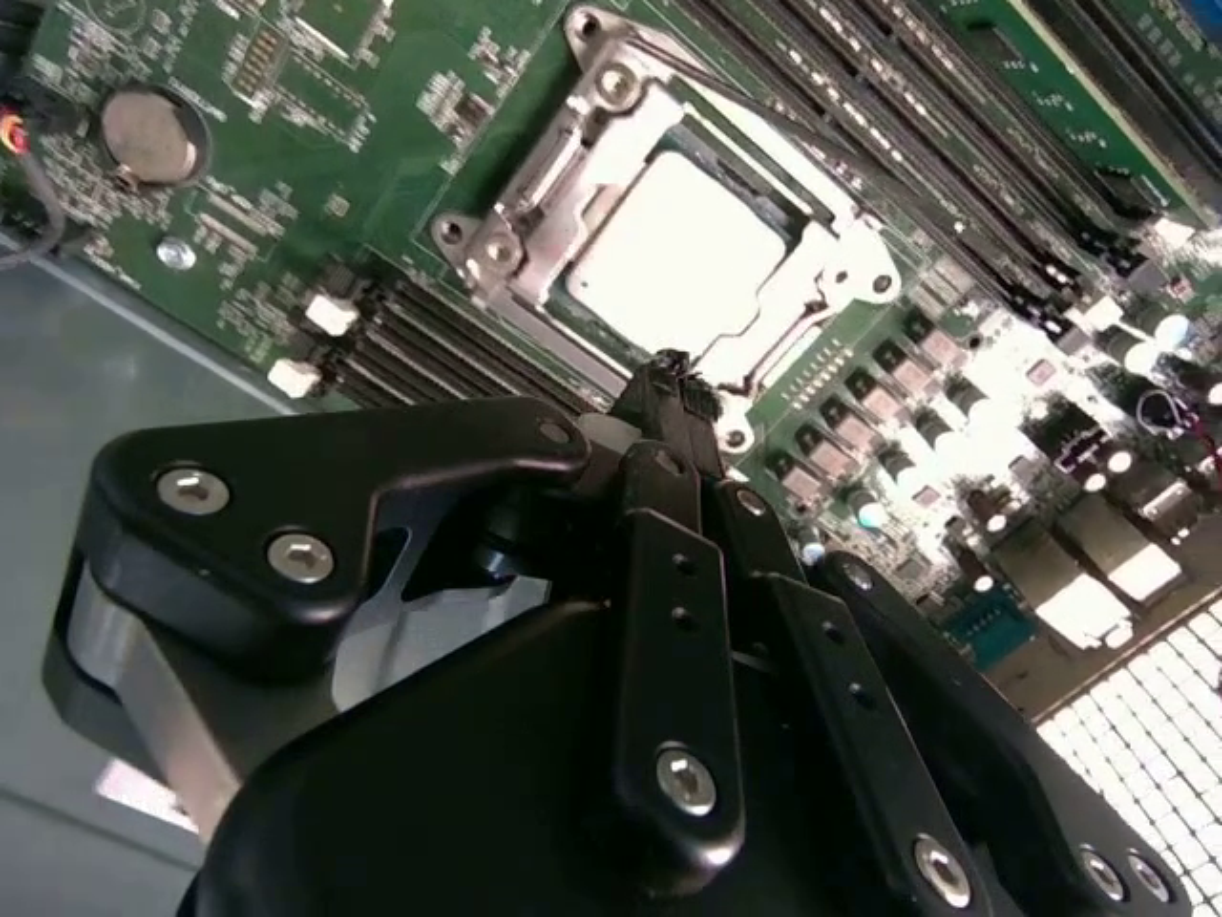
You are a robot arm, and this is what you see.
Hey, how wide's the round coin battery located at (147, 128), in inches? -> 0.9 inches or so.
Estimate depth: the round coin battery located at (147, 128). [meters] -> The camera is 0.168 meters from the round coin battery located at (147, 128).
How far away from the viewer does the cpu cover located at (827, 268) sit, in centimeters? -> About 18.4 centimeters from the camera.
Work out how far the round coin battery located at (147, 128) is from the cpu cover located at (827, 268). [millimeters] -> Roughly 161 millimeters.
